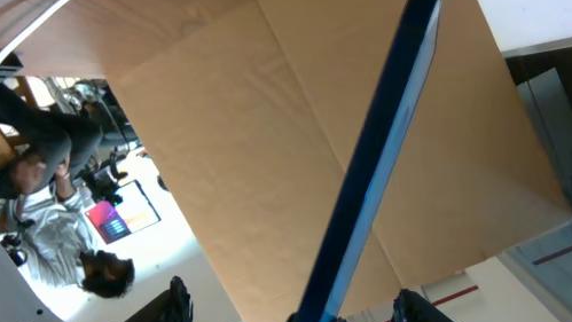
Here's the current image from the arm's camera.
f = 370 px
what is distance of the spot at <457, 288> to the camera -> Approx. 111.7 in.
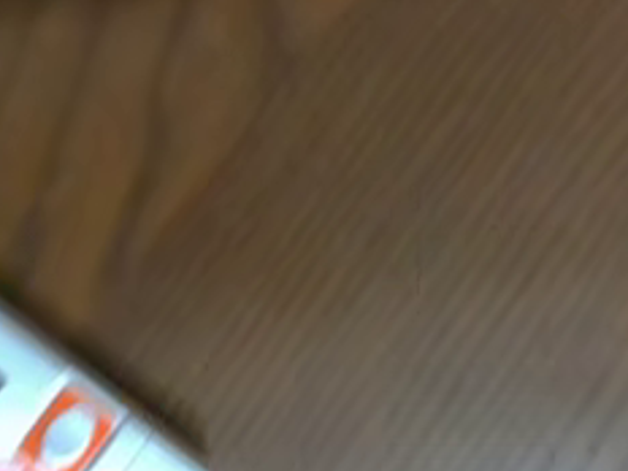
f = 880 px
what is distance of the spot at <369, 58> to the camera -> Approx. 9.4 in.
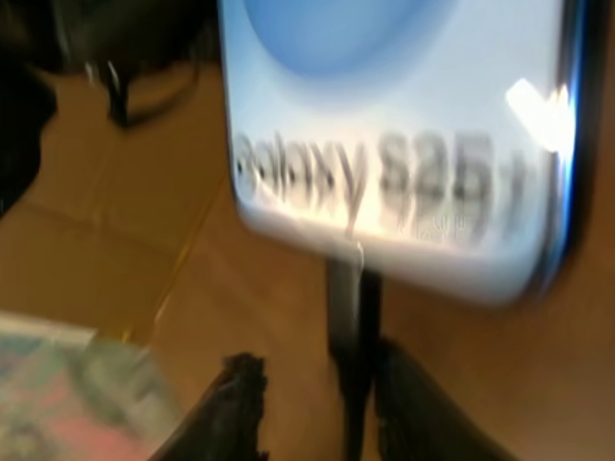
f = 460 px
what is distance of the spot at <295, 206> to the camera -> Approx. 3.3 in.
